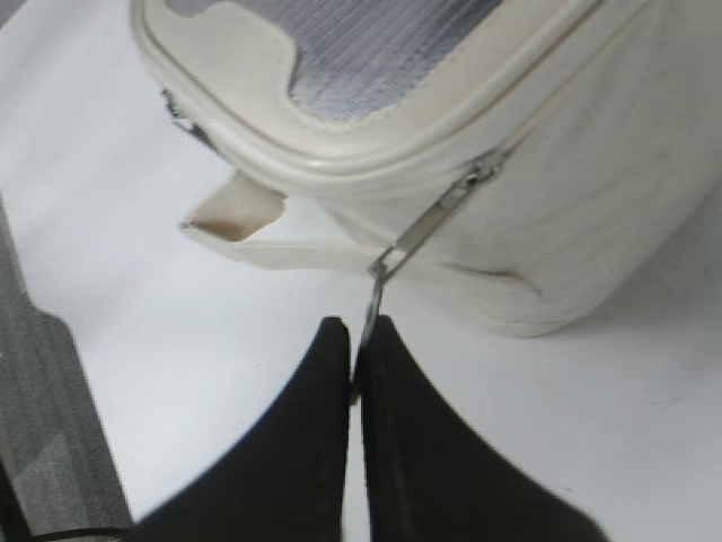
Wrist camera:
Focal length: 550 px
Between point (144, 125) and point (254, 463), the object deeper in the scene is point (144, 125).
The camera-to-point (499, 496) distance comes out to 6.2 cm.
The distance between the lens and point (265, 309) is 28.0 cm.
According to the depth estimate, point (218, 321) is 29.3 cm from the camera.
